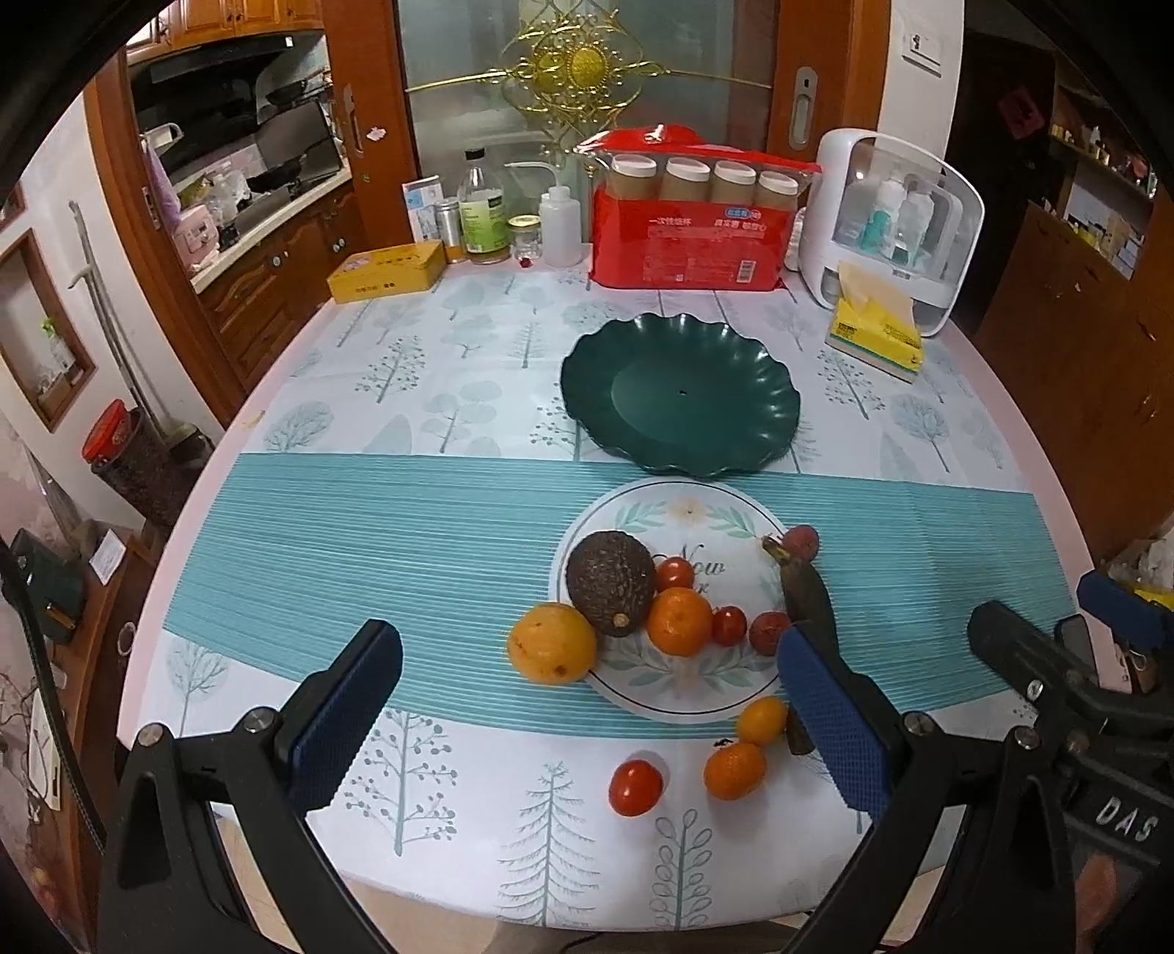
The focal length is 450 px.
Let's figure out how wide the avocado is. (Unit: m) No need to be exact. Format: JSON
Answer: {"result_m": 0.06}
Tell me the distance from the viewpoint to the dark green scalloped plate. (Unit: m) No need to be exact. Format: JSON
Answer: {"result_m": 0.45}
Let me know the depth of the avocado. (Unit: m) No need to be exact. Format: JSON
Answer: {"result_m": 0.27}
